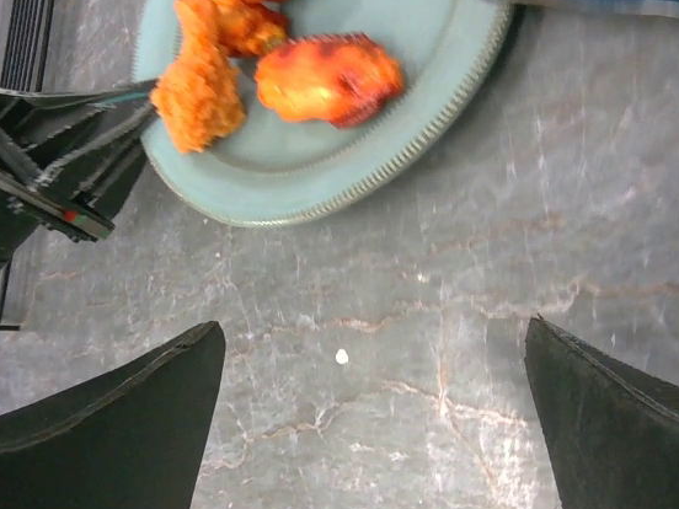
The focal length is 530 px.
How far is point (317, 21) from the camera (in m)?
0.282
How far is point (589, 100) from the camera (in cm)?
19.2
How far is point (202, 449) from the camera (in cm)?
13.2
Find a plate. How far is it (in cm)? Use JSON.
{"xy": [283, 172], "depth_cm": 24.9}
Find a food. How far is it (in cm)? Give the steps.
Position in the image: (331, 79)
Edges: (323, 36), (336, 126)
Apparent span = √((336 − 323)² + (126 − 36)²) = 91 px
Actual span ≈ 4.1 cm
Depth = focal length × actual span / apparent span = 530 × 4.1 / 91 = 23.9 cm
